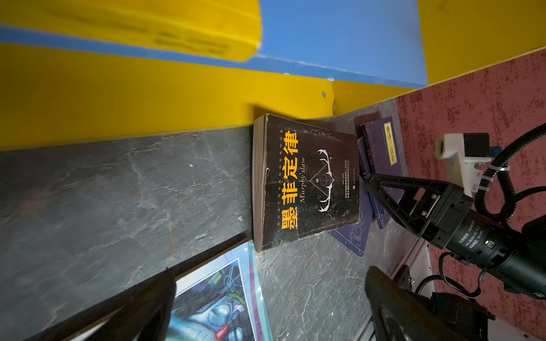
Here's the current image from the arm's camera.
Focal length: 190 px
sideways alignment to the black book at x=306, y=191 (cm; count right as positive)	+5.2
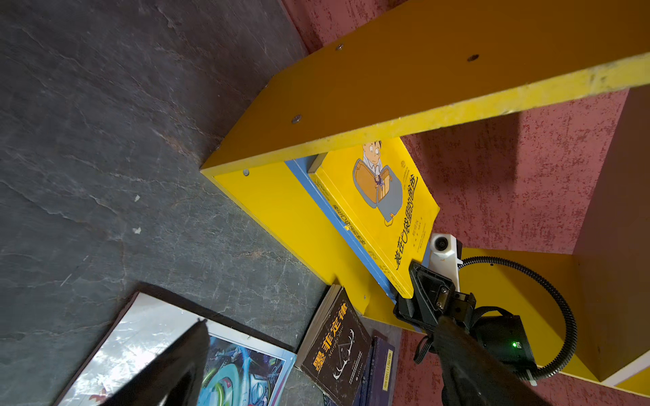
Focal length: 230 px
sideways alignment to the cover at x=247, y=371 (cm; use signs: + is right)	-9.8
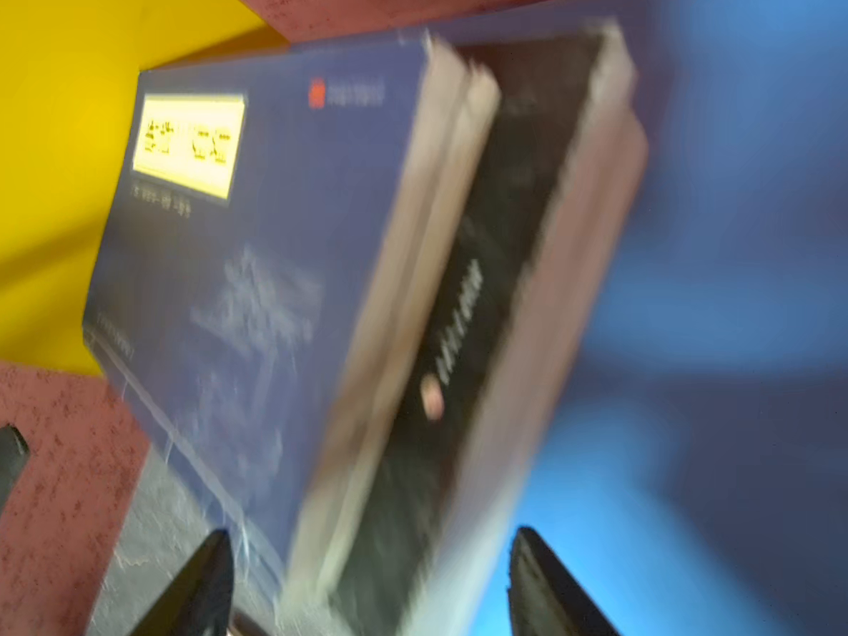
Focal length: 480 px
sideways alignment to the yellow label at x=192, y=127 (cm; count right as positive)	-6.3
